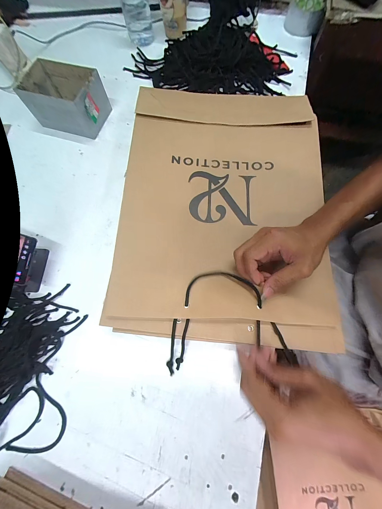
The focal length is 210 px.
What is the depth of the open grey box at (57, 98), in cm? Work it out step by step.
Opposite edges: (14, 88), (111, 112)
True size ≈ 21.4 cm
Size in pixels = √((111 - 14)² + (112 - 88)²) = 100 px
Depth = focal length × true size / size in pixels = 210 × 21.4 / 100 = 44.9 cm
